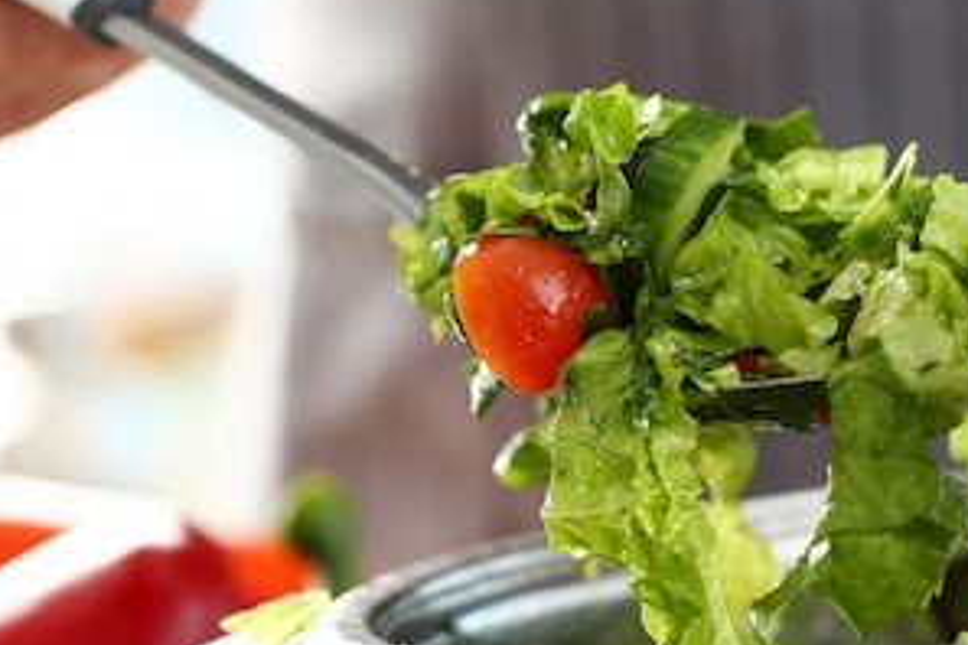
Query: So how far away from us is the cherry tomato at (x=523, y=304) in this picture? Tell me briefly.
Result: 0.688m from the camera.
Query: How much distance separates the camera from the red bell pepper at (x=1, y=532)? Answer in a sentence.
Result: I'd say 1.069m.
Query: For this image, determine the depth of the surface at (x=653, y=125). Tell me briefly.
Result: Depth: 0.710m.
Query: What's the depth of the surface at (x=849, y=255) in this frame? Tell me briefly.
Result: Depth: 0.703m.
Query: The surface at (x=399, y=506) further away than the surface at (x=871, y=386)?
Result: Yes.
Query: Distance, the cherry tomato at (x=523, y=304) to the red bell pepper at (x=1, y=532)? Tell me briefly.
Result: Best guess: 0.415m.
